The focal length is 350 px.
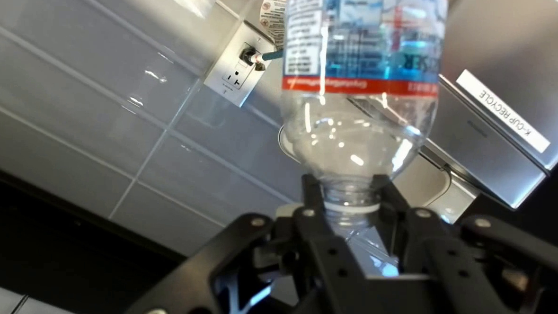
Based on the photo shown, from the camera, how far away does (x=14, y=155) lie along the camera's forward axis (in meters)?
0.52

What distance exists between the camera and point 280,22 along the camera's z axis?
480 millimetres

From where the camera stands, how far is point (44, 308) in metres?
0.49

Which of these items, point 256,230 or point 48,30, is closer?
point 256,230

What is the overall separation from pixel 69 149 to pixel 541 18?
60.1 cm

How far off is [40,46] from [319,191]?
51.6 centimetres

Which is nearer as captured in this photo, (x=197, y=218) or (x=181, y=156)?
(x=181, y=156)

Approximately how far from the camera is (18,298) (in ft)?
1.58

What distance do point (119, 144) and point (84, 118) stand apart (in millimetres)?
60

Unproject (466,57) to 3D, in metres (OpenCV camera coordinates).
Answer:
(0.158, -0.084, 0.292)

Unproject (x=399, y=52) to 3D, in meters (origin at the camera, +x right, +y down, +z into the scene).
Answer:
(0.045, -0.039, 0.131)

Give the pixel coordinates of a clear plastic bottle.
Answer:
(361, 59)

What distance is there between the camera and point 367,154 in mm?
143

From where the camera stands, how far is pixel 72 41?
49.2cm

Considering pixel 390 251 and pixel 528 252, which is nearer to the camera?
pixel 528 252

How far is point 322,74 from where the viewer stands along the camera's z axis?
5.42 inches

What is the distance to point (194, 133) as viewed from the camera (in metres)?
0.56
